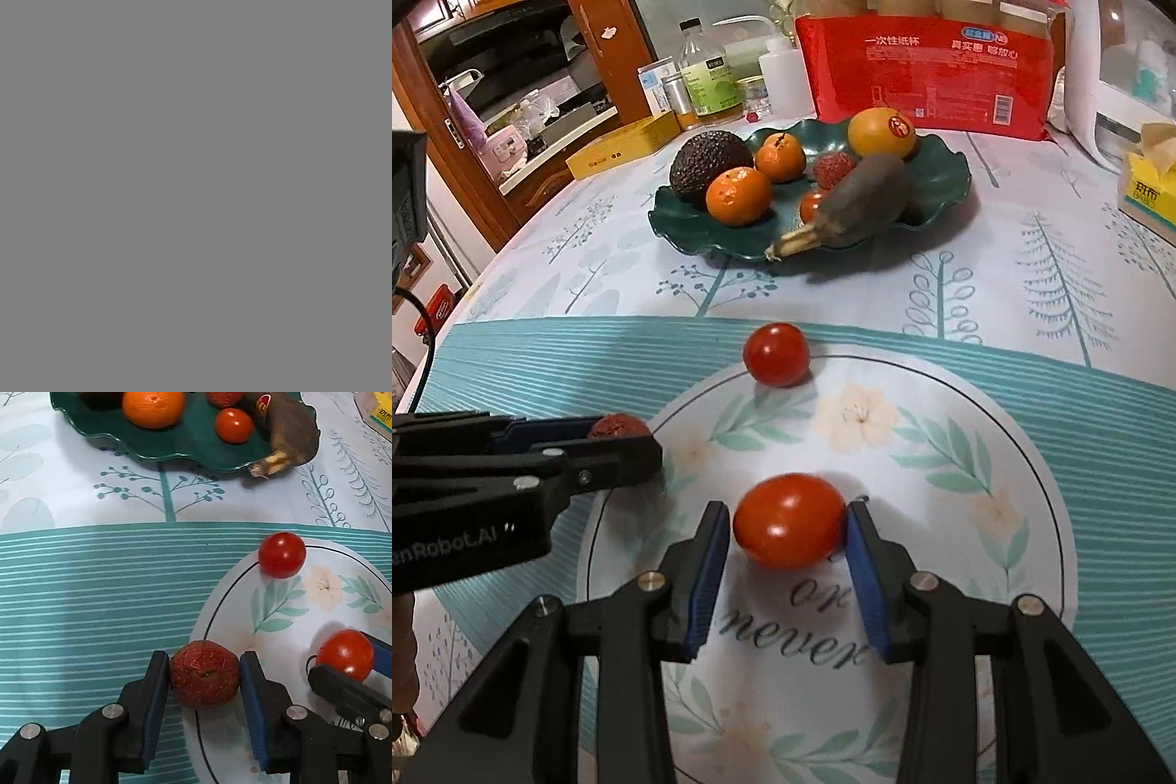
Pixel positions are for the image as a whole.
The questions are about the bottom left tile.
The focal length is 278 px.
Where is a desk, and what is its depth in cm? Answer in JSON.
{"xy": [21, 600], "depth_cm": 12.2}
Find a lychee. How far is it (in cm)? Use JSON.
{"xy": [204, 680], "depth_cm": 10.7}
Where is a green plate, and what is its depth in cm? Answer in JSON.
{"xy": [197, 443], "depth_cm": 18.4}
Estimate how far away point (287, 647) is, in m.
0.150
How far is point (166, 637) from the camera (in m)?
0.136
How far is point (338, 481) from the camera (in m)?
0.222
